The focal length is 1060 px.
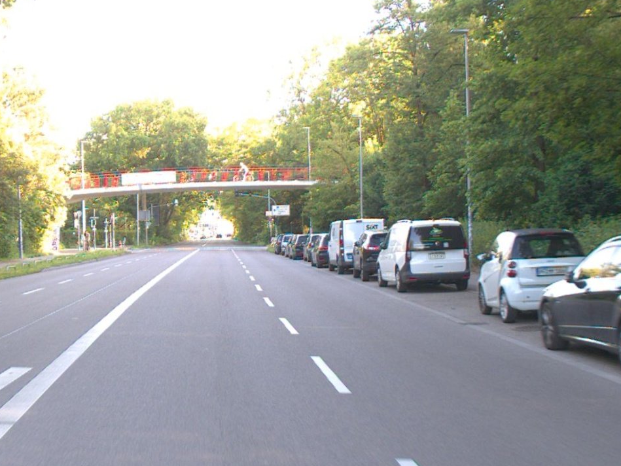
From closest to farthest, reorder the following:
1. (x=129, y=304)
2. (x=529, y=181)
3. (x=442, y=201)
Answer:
(x=129, y=304), (x=529, y=181), (x=442, y=201)

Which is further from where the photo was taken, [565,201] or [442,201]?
[442,201]

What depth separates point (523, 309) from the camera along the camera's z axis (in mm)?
18919

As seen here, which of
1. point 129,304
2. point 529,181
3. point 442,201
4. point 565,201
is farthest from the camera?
point 442,201

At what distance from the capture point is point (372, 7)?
51.2m

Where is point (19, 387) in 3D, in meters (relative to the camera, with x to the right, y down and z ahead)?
(-2.85, 1.45, 10.16)

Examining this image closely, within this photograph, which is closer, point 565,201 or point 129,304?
point 129,304

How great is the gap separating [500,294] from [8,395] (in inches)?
451

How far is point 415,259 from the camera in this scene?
90.9 feet

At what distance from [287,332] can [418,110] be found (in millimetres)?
36623

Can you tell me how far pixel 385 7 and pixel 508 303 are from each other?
34.4m

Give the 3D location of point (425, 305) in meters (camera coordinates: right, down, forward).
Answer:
(2.39, 1.45, 22.48)

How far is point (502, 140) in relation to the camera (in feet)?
113

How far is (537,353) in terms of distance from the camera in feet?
46.5

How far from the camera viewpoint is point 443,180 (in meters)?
47.9

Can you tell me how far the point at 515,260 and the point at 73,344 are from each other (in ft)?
27.5

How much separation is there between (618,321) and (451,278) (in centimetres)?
1591

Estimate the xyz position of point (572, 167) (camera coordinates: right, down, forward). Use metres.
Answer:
(7.47, -1.78, 31.31)

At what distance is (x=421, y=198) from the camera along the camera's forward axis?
163 ft

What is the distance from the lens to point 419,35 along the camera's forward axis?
2000 inches

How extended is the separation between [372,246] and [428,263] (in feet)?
21.7

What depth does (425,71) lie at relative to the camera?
5794 centimetres
